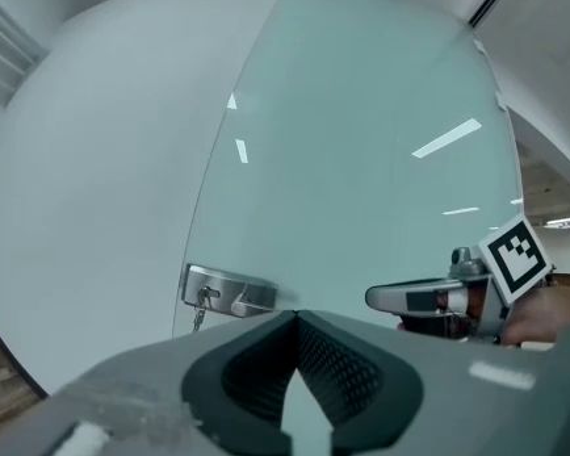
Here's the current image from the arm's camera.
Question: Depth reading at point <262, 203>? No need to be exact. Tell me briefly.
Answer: 367 mm from the camera.

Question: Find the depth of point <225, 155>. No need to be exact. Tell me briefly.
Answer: About 365 mm from the camera.

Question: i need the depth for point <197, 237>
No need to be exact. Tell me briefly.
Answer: Roughly 354 mm from the viewpoint.

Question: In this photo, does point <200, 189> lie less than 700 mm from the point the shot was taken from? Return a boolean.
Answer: true

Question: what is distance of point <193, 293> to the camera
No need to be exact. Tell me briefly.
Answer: The camera is 334 mm from point <193, 293>.

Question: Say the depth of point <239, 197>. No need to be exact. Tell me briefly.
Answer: Maybe 364 mm.

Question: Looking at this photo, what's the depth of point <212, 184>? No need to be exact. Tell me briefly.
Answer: Approximately 361 mm.

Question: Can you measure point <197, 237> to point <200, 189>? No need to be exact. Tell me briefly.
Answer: approx 91 mm

